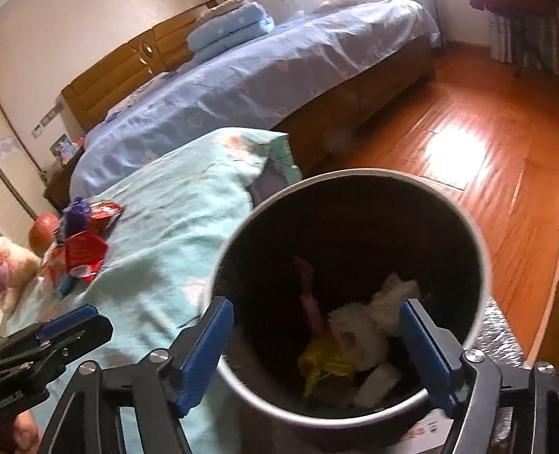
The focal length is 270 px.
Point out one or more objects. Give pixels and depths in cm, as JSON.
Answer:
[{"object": "crumpled white bag", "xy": [365, 331], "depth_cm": 26.8}, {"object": "pink wrapper", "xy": [308, 301], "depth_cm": 28.5}, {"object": "round bin", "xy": [483, 261], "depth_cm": 12.9}, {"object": "blue-covered bed", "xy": [263, 71], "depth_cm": 67.0}]

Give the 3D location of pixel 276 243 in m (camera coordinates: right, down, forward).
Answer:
(-0.003, 0.016, 0.256)

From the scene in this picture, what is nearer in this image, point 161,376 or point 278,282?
point 161,376

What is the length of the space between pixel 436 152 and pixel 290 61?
0.614 meters

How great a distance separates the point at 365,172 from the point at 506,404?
0.677ft

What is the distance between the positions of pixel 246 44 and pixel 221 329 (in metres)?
1.582

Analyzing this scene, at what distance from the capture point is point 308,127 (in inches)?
33.96

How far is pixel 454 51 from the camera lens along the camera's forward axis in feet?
4.768

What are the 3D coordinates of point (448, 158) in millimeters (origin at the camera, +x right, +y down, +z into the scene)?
(598, -251, 819)

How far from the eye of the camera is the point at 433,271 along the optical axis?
20.9cm

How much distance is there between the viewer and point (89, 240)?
0.875 feet

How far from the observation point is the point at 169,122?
1.941ft

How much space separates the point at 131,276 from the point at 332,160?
933 millimetres

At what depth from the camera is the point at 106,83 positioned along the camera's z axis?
5.992 ft

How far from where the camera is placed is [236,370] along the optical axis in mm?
157

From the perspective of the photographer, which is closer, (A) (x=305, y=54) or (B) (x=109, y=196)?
(B) (x=109, y=196)

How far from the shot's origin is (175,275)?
0.668 ft

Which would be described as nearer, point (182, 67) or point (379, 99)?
point (379, 99)
